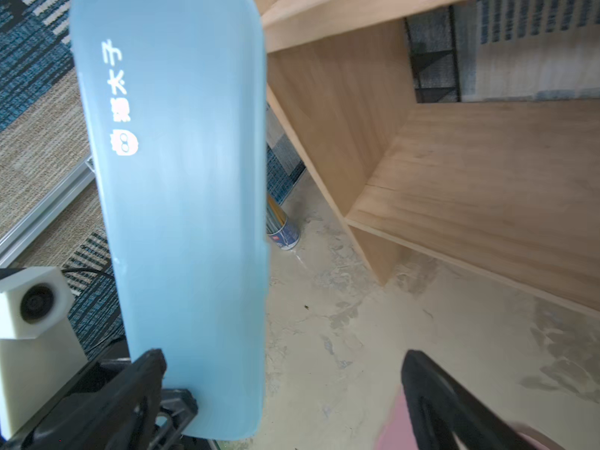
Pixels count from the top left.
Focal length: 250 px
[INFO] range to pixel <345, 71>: 0.26 m
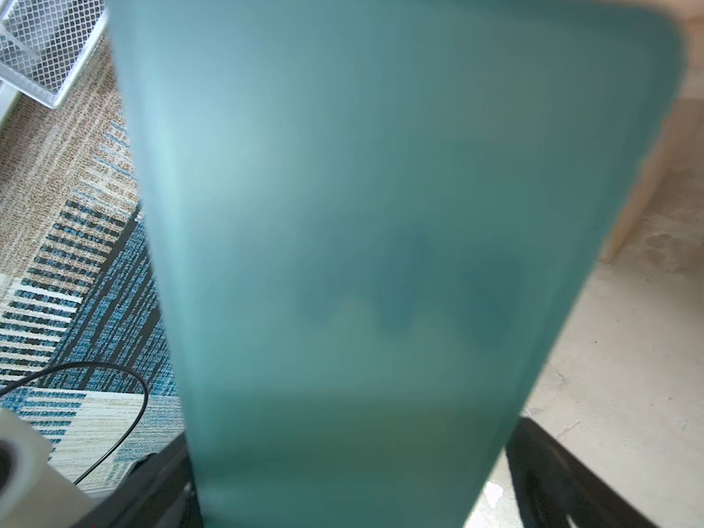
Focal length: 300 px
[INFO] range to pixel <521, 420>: 0.09 m
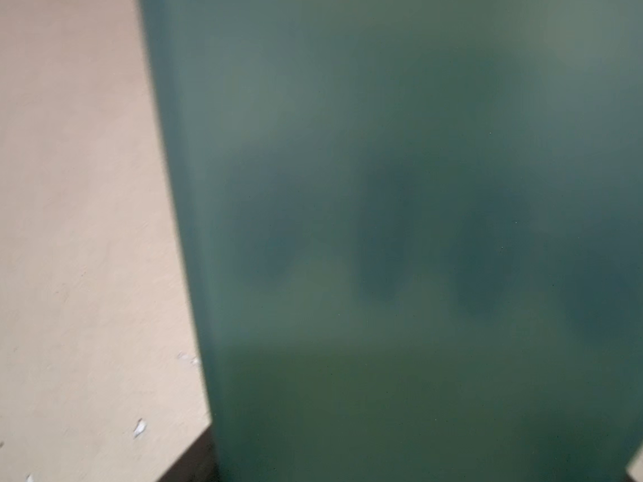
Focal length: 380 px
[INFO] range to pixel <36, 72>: 0.25 m
